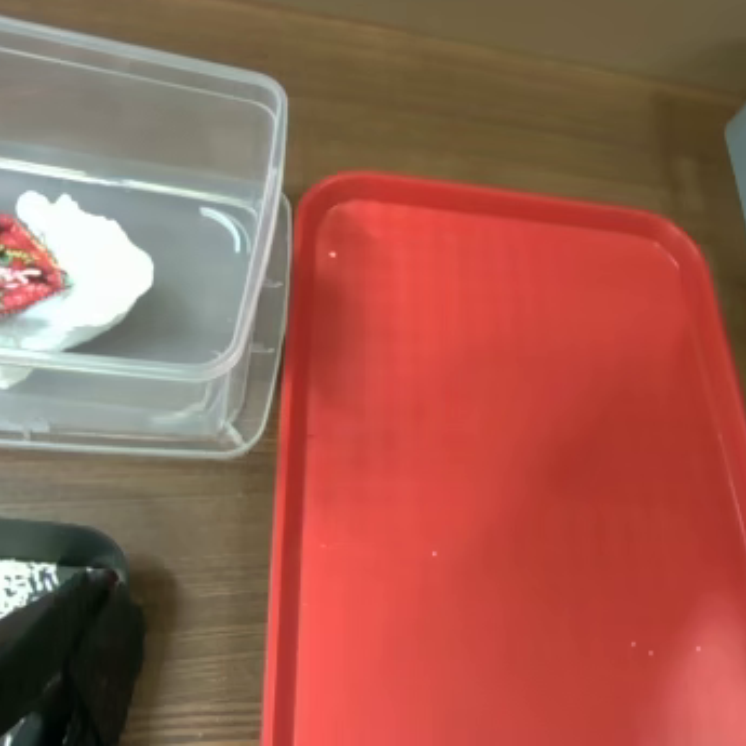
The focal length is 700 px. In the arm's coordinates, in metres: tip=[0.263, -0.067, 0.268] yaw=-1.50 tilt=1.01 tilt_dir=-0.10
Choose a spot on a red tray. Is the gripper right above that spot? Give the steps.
Red tray: at (530, 591)
Going straight down, the gripper lands at: (313, 716)
Offset right in the image ≈ 0.109 m
Offset up in the image ≈ 0.064 m
Image right, in the arm's axes = (cos(yaw), sin(yaw)) = (cos(-1.50), sin(-1.50)) = (0.071, -0.997)
Image up, in the arm's axes = (-sin(yaw), cos(yaw)) = (0.997, 0.071)
Move = offset right · image right + offset up · image up = 0.109 · (0.071, -0.997) + 0.064 · (0.997, 0.071) = (0.072, -0.104) m
Target = tip + move = (0.263, -0.067) + (0.072, -0.104) = (0.335, -0.171) m
Length of the move = √(0.072² + (-0.104)²) = 0.126 m
Lined up (within 0.02 m)? 0.126 ≥ 0.02, so no
